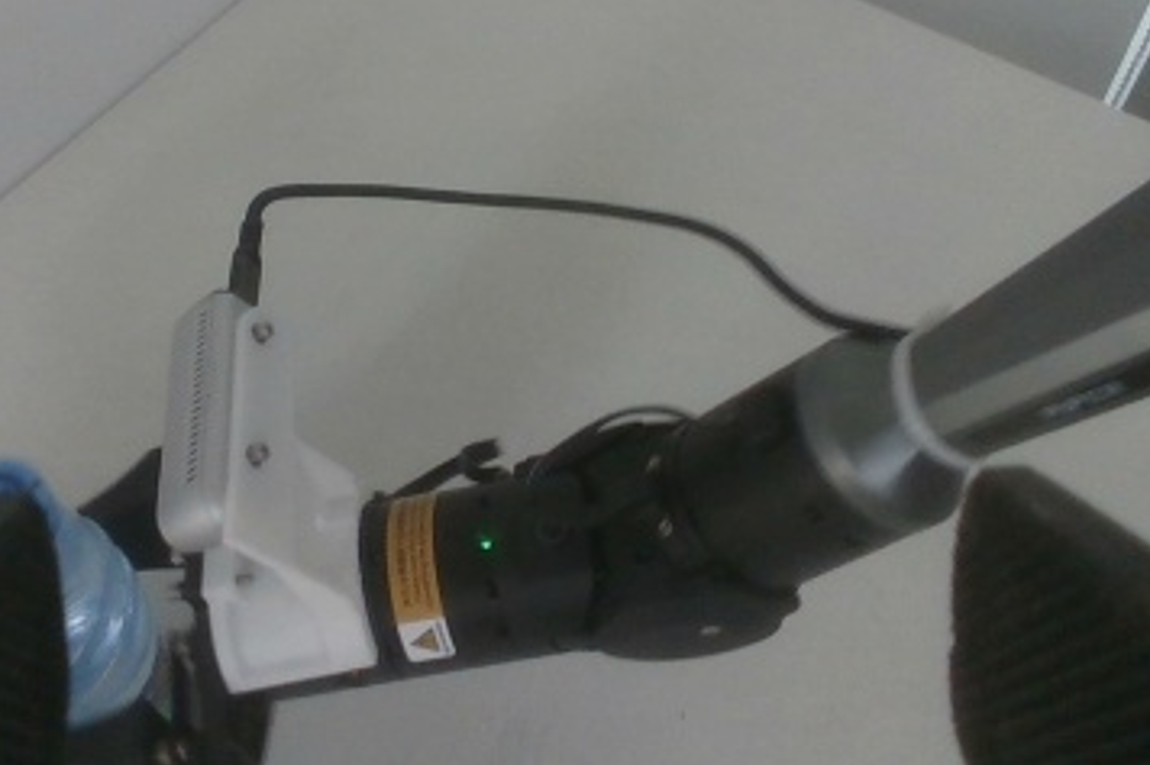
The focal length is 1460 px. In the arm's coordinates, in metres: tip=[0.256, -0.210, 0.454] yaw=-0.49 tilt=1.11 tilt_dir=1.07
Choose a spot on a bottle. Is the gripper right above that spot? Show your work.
Bottle: at (108, 614)
Spot straight below the gripper: below the picture
Gap right in the picture ≈ -0.113 m
Gap up in the picture ≈ 0.150 m
Picture right, in the arm's axes = (cos(yaw), sin(yaw)) = (cos(-0.49), sin(-0.49)) = (0.882, -0.471)
Picture up, in the arm's axes = (-sin(yaw), cos(yaw)) = (0.471, 0.882)
Move = gap right × picture right + gap up × picture up = -0.113 × (0.882, -0.471) + 0.150 × (0.471, 0.882) = (-0.029, 0.186) m
Target = tip + move = (0.256, -0.210) + (-0.029, 0.186) = (0.227, -0.024) m
Length of the move = √((-0.029)² + 0.186²) = 0.188 m
Lined up (within 0.02 m)? 0.188 ≥ 0.02, so no
